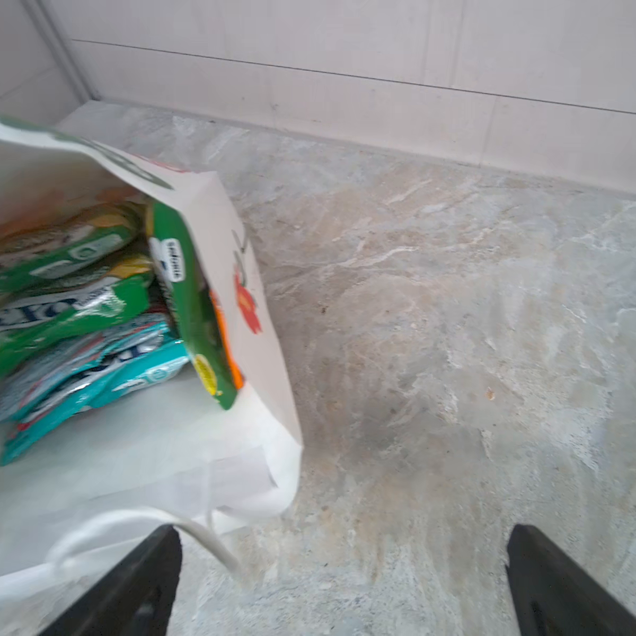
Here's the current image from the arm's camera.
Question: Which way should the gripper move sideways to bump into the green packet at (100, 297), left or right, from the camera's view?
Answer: Left.

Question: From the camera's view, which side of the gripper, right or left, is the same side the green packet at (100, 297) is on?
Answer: Left.

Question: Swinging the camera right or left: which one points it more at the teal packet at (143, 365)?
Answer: Left.

